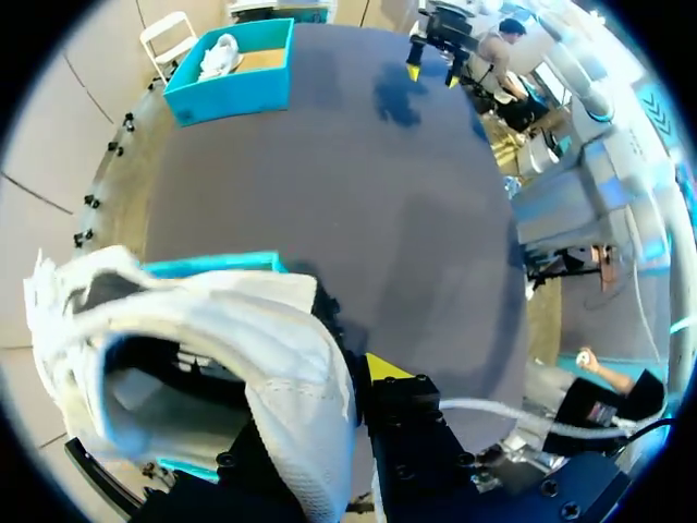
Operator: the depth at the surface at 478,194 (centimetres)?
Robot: I'd say 53.5 cm.
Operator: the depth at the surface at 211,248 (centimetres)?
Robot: I'd say 39.9 cm.
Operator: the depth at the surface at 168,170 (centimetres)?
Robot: I'd say 39.5 cm.
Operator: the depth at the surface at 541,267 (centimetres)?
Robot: I'd say 102.7 cm.
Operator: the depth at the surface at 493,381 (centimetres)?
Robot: I'd say 47.3 cm.
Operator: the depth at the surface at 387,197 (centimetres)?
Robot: I'd say 47.9 cm.
